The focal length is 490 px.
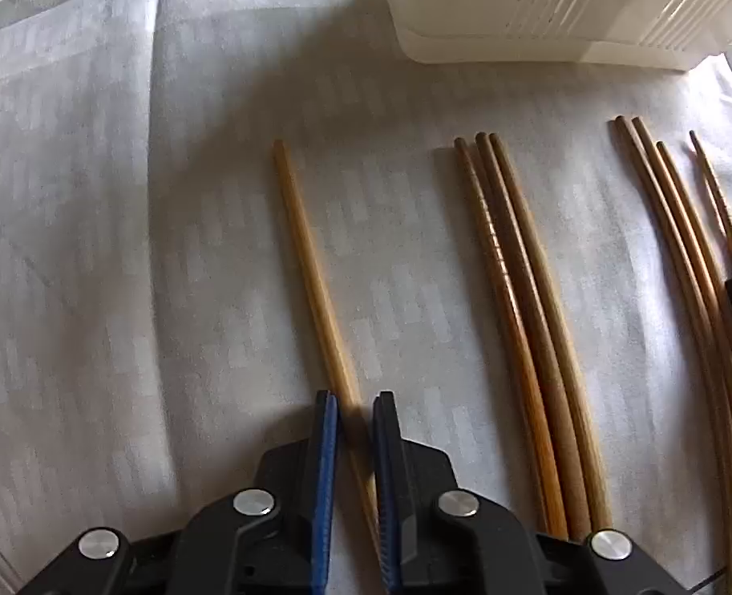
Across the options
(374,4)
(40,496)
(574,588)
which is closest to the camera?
(574,588)

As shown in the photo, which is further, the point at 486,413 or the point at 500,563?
the point at 486,413

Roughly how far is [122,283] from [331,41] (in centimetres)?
10.2

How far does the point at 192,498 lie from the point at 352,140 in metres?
0.113

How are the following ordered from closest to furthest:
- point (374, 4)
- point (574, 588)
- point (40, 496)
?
1. point (574, 588)
2. point (40, 496)
3. point (374, 4)

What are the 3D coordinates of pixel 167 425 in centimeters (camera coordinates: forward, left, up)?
(12.6, 5.4, -3.6)

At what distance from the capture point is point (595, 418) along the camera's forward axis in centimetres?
13.2

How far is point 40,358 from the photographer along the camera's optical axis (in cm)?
12.6

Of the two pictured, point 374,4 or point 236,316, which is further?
point 374,4

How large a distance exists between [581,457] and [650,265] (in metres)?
0.065

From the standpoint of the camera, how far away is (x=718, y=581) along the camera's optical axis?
124mm

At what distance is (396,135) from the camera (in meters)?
0.144

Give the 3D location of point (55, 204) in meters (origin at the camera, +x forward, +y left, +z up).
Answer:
(0.134, 0.100, 0.030)

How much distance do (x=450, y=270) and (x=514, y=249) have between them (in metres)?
0.020

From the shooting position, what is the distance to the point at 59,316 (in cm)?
12.9

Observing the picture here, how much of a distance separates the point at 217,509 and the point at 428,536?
0.036 m

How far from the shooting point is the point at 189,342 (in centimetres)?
13.0

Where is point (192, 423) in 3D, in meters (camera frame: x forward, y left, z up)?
(0.126, 0.047, -0.035)

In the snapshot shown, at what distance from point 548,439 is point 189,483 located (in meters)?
0.100

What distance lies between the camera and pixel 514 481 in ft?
0.421

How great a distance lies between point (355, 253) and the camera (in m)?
0.137

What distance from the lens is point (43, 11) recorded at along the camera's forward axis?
148 millimetres
